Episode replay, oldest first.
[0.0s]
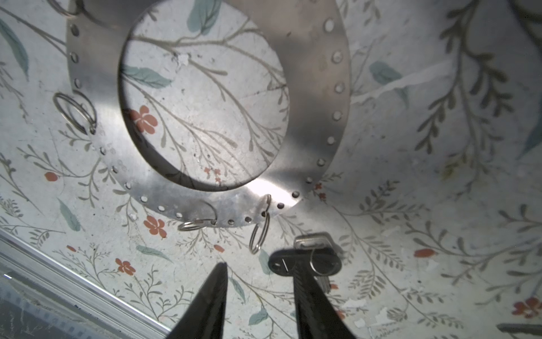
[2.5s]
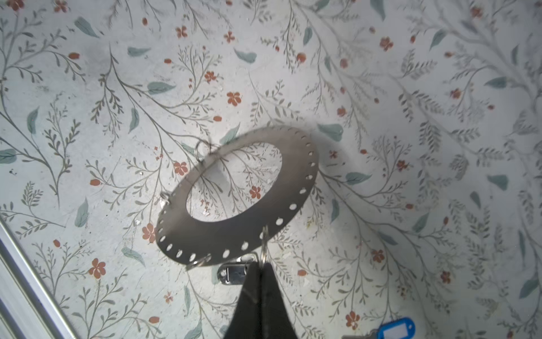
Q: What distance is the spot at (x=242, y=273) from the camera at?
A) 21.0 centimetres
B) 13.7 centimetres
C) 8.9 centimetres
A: A)
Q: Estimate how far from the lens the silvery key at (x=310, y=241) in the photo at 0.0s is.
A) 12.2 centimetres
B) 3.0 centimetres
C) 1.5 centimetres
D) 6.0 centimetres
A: A)
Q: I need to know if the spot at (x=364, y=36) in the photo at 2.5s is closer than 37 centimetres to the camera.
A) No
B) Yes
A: B)
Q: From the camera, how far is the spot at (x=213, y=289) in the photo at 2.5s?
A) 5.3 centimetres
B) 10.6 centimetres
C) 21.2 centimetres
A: C)
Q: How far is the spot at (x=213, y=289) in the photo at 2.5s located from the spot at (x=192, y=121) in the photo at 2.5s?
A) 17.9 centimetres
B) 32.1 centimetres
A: A)
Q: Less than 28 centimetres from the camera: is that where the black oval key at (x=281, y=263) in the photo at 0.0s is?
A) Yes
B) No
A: A)
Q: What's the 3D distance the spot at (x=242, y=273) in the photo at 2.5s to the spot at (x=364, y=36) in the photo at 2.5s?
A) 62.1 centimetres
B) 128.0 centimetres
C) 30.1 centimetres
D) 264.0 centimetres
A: C)
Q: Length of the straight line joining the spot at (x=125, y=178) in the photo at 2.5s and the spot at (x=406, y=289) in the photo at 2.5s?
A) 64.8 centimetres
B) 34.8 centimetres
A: B)
